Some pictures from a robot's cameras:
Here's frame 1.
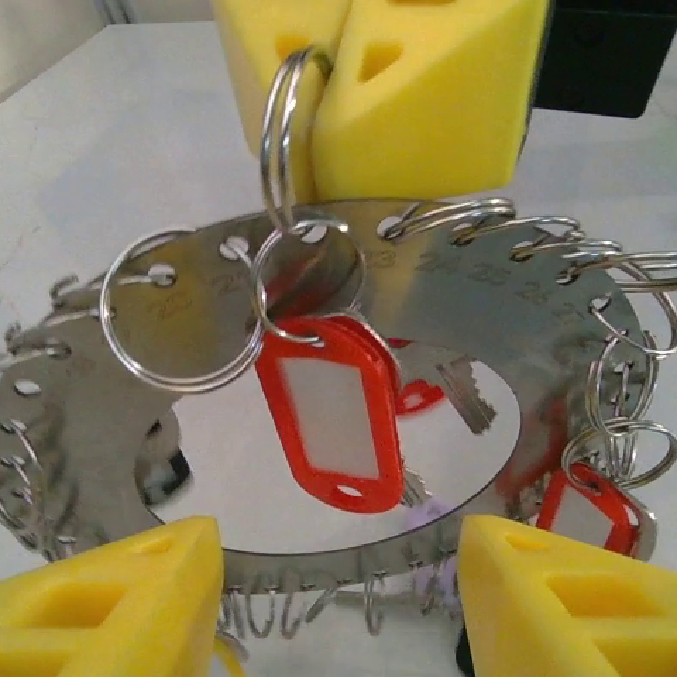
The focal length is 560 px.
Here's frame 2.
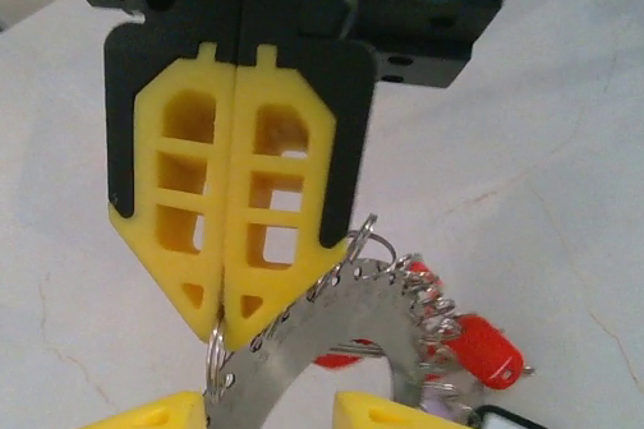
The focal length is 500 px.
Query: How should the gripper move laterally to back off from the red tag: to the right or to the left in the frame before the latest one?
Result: left
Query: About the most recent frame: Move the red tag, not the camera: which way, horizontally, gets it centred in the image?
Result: left
